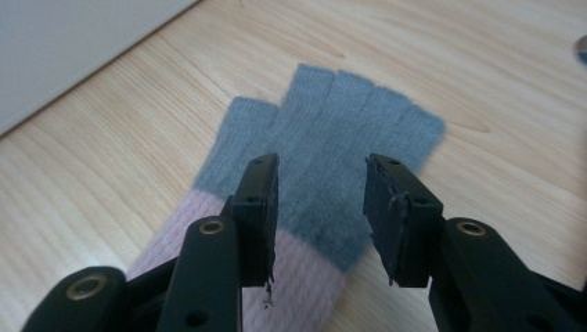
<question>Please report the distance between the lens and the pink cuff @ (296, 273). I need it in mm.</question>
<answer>108 millimeters.</answer>
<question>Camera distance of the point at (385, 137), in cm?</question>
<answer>16.2 centimeters or so.</answer>
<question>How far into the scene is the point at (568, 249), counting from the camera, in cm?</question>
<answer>Roughly 13.9 centimeters from the viewpoint.</answer>
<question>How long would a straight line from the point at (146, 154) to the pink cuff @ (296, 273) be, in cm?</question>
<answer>I'd say 11.5 centimeters.</answer>
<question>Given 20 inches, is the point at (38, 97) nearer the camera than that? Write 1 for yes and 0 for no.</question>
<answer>1</answer>
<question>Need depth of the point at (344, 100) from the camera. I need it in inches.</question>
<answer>About 6.9 inches from the camera.</answer>
